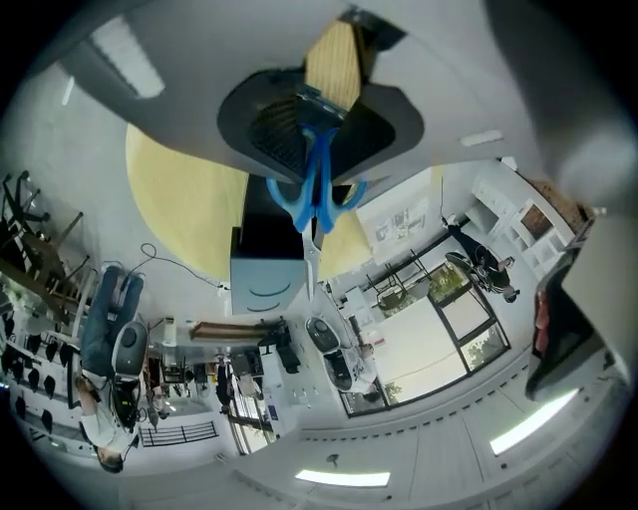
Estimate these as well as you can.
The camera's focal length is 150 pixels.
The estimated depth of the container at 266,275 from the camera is 25 centimetres.
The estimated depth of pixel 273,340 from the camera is 254 centimetres.
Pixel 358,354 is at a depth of 133 centimetres.
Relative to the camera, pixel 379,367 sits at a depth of 244 centimetres.
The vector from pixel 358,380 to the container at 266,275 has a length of 154 centimetres.
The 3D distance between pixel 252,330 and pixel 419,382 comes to 337 centimetres.
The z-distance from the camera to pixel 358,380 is 117 centimetres.
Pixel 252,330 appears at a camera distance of 268 centimetres.
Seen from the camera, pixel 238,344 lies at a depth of 272 centimetres.
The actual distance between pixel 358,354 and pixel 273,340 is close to 181 centimetres.
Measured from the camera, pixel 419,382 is 197 centimetres away.
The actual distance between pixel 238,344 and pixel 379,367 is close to 293 centimetres.
